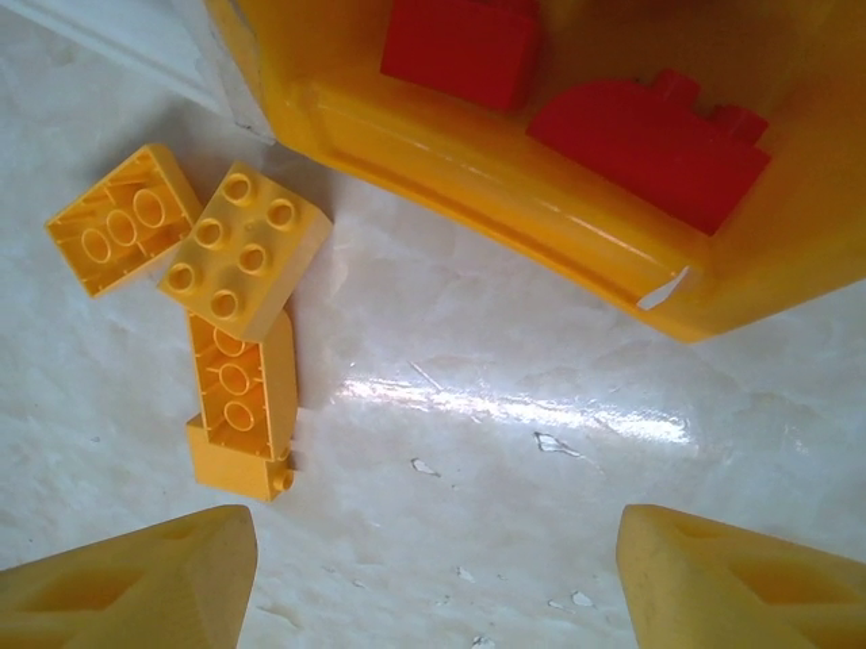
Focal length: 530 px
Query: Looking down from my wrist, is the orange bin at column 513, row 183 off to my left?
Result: nope
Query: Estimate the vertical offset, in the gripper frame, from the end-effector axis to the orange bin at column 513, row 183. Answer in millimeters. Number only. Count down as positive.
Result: -51
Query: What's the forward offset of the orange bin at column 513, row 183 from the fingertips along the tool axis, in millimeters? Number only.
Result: 49
